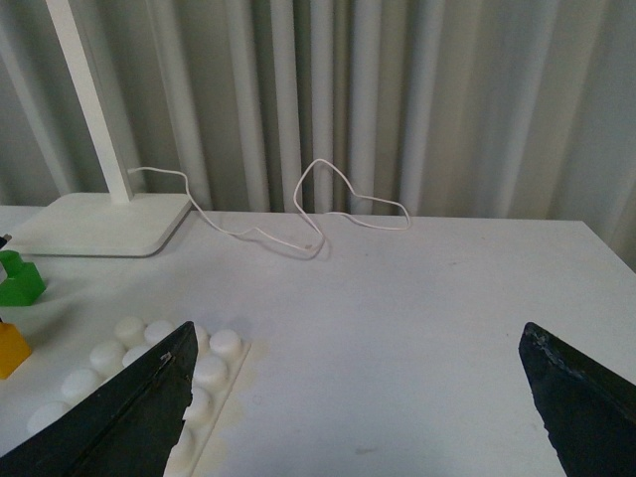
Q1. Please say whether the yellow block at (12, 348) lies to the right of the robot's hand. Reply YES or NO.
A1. NO

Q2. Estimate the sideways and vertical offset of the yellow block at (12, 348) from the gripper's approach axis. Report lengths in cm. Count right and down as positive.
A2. [-28.0, 18.5]

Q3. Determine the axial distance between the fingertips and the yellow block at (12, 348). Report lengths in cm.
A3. 17.8

